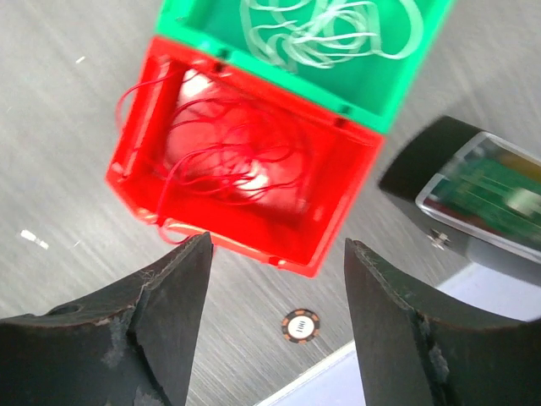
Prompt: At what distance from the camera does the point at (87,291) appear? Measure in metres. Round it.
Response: 0.36 metres, roughly.

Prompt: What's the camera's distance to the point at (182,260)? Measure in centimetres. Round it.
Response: 11 centimetres, roughly.

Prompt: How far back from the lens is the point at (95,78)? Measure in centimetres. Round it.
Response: Close to 31 centimetres.

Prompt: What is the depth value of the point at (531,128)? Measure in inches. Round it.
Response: Estimated at 14 inches.

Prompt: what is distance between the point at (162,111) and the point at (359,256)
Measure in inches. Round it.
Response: Estimated: 9 inches.

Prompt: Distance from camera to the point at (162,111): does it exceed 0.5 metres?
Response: no

